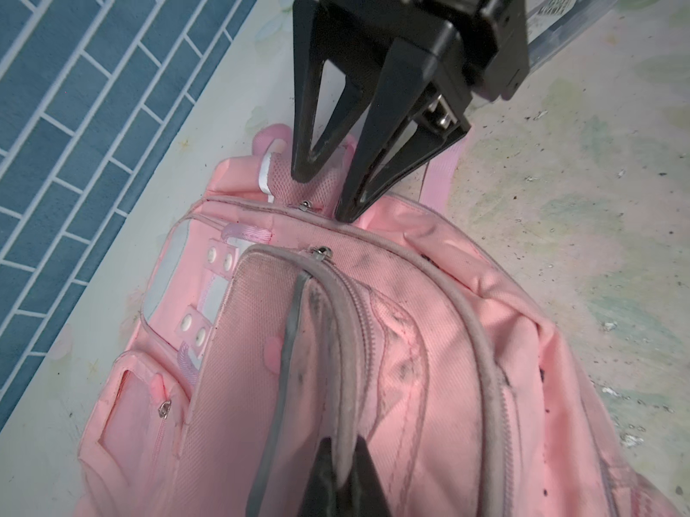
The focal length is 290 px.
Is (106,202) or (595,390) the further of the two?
(106,202)

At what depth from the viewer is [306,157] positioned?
160mm

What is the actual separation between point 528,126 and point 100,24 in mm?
531

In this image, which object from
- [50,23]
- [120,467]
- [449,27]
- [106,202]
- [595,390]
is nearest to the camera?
[449,27]

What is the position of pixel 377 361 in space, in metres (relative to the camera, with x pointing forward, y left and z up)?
(0.108, -0.012, -0.037)

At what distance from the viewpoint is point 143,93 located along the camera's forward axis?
1.505ft

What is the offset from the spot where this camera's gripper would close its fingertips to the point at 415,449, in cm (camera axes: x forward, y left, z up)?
(1.5, -2.9, -0.9)

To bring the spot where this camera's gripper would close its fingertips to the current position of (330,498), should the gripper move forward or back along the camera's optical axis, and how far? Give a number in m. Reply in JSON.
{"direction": "back", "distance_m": 0.026}

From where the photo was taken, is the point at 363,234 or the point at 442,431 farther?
the point at 363,234

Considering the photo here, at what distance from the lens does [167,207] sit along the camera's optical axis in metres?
0.433

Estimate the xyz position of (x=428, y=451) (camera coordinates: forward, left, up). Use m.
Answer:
(0.105, -0.031, -0.068)

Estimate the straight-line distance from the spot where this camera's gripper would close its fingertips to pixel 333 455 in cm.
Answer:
1.7

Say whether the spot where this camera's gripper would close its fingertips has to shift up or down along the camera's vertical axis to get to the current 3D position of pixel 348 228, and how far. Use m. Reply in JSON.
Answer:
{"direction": "up", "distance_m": 0.072}

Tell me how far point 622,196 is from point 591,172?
2.7 centimetres

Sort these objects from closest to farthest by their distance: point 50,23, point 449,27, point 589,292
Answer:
point 449,27, point 589,292, point 50,23

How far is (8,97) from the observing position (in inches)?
13.88

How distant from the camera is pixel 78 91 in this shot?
1.312 feet

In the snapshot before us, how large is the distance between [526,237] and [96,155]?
56.5 cm

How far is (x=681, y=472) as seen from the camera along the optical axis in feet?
0.535

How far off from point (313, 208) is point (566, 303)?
0.194 m

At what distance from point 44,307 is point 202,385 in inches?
18.06

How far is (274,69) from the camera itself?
444 millimetres

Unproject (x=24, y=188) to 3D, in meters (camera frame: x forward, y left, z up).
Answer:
(0.384, 0.423, 0.086)

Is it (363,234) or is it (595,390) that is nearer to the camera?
(363,234)

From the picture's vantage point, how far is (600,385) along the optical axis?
0.623ft

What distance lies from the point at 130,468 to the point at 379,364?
0.871ft

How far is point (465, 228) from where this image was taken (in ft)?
0.849
